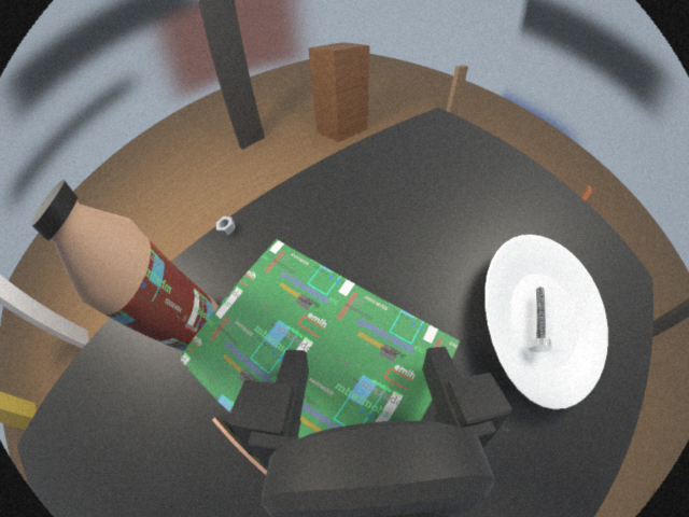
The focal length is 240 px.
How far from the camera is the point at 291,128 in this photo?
1.955 meters

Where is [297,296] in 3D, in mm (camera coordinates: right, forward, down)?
(-30, 153, 25)

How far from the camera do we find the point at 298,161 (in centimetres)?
166.1

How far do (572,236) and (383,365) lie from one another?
0.342 m

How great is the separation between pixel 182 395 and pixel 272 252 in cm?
15.9

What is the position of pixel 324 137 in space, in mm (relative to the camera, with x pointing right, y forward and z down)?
(-165, 1835, -1006)

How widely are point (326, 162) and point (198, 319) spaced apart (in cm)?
25.2

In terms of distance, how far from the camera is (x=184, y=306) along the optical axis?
0.479 ft

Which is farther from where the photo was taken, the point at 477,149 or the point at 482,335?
the point at 477,149

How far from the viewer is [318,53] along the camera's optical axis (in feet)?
4.028

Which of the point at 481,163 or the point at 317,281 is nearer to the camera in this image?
the point at 317,281

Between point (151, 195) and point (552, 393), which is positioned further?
point (151, 195)

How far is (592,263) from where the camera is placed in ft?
0.709

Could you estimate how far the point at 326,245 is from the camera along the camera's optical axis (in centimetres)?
24.0

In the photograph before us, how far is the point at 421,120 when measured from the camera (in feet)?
1.272

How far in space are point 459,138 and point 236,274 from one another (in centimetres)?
40.4

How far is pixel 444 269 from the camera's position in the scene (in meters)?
0.222
